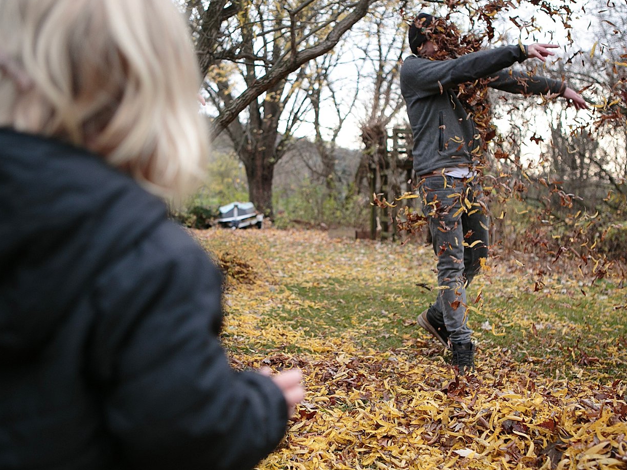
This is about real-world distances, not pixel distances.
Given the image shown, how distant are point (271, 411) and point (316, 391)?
8.17 feet

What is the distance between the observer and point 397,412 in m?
3.00

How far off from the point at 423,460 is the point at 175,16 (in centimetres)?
219

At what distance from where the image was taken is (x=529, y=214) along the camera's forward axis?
1048 centimetres

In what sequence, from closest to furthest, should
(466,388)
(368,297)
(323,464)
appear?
(323,464) < (466,388) < (368,297)

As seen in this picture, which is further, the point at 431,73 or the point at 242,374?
the point at 431,73

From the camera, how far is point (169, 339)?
92cm

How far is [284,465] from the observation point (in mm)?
2552

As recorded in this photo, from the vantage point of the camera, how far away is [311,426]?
115 inches

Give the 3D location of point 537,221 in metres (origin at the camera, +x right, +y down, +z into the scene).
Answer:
(1.78, -0.10, 4.27)

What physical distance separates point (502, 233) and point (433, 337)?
6.03 metres

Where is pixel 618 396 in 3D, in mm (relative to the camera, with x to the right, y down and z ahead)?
(1613, 855, 2842)

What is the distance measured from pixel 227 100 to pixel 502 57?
14.7 meters

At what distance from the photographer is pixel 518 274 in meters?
8.48

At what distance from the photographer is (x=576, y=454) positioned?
207 centimetres

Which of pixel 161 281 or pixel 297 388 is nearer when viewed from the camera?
pixel 161 281

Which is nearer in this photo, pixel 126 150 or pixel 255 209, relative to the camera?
pixel 126 150

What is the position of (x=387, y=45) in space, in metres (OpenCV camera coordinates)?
(2.40, -6.18, 17.63)

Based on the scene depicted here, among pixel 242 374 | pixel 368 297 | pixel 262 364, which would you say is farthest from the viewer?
pixel 368 297

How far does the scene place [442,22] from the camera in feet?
12.6

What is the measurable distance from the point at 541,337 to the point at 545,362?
2.51ft

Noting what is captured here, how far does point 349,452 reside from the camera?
2.69 m

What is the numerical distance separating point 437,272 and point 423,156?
2.76 ft
